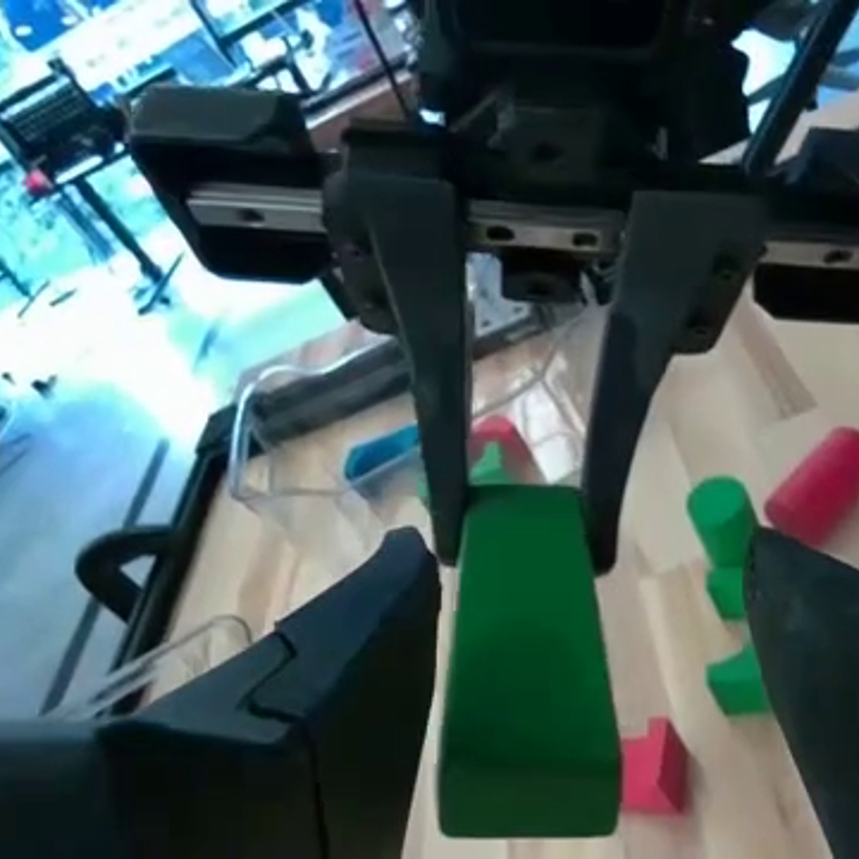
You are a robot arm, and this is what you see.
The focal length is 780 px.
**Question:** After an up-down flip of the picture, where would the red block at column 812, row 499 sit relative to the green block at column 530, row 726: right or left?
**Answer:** right

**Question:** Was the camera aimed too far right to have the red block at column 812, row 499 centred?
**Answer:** no

